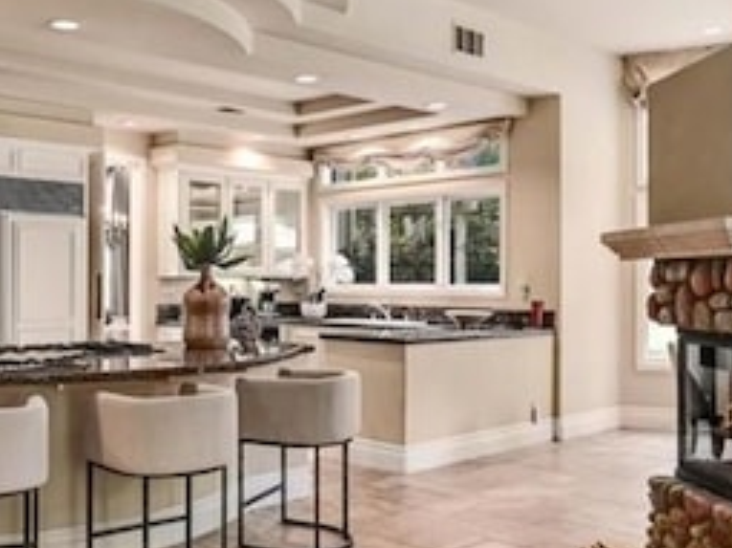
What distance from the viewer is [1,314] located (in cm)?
626

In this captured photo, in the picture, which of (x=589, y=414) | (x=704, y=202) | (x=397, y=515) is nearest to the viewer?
(x=704, y=202)

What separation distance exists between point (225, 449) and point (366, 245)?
208 inches

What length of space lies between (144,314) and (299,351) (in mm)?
3549

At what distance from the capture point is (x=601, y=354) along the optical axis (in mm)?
7751

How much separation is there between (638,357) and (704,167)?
14.6 feet

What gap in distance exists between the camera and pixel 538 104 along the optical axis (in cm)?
738

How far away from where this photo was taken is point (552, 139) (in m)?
7.30

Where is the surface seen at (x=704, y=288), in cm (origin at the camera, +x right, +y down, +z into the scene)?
(129, 6, 381)

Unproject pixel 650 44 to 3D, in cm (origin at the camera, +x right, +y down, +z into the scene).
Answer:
(211, -175, 747)

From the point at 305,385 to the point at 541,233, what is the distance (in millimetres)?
3655

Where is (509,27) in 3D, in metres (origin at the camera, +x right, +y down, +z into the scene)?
(0.96, -1.72, 6.68)

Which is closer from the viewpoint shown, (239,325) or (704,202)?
(704,202)

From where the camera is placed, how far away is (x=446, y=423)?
6.36 metres

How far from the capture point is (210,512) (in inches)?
176

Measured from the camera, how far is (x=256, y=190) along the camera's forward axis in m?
8.56

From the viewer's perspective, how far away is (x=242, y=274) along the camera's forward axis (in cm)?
847

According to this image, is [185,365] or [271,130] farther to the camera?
[271,130]

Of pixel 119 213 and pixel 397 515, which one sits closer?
pixel 397 515

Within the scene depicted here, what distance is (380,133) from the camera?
8250 millimetres

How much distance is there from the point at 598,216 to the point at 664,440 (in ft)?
5.96

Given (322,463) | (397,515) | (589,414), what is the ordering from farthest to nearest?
(589,414) > (322,463) > (397,515)

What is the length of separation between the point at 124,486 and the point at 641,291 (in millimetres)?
5182
